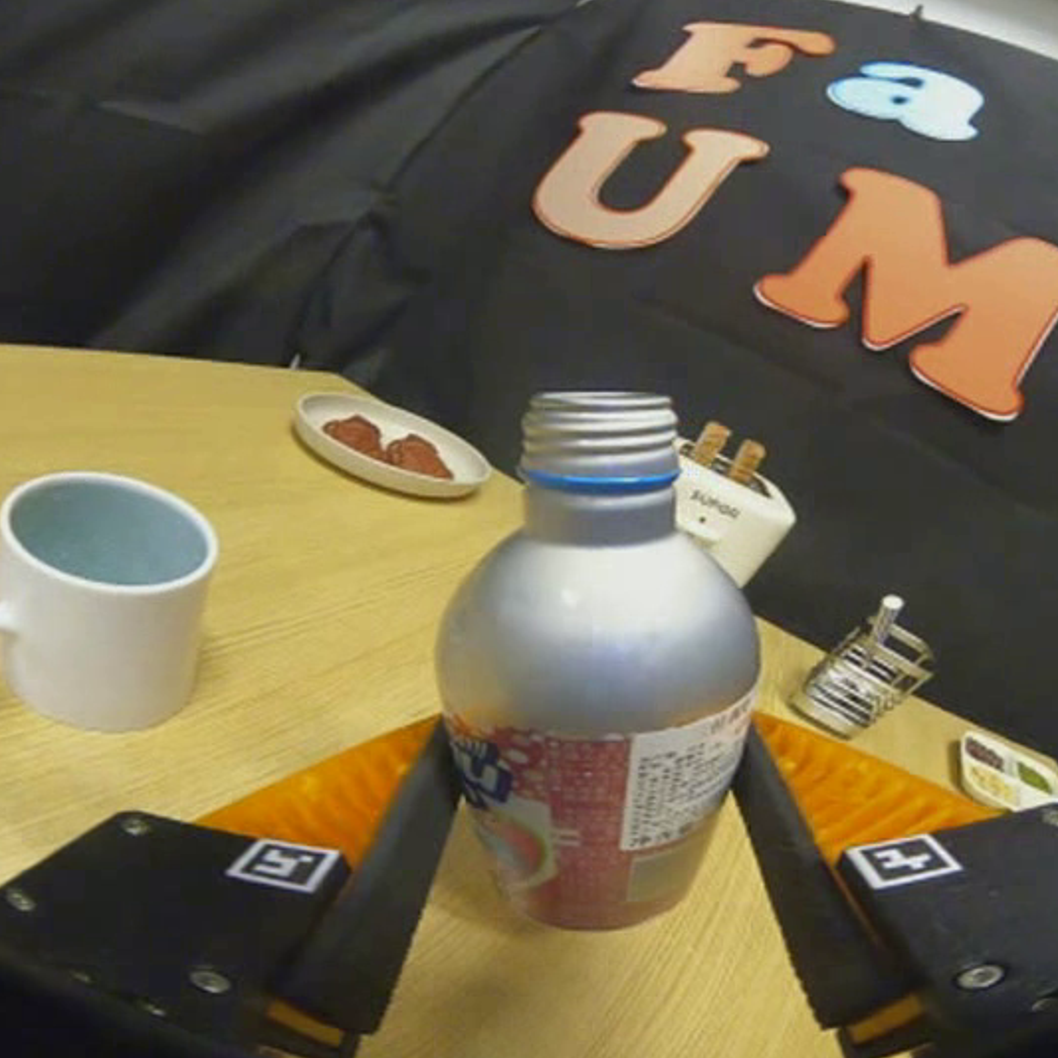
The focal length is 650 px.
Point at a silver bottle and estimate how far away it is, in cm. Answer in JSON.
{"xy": [595, 652], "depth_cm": 10.0}
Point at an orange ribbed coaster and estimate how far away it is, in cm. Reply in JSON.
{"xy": [878, 791], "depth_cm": 10.0}
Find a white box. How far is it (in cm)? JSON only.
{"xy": [734, 510], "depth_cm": 47.4}
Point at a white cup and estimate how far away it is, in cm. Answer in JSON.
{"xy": [105, 603], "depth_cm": 13.6}
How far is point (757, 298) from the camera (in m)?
0.732
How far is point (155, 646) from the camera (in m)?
0.161
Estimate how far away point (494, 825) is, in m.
0.118
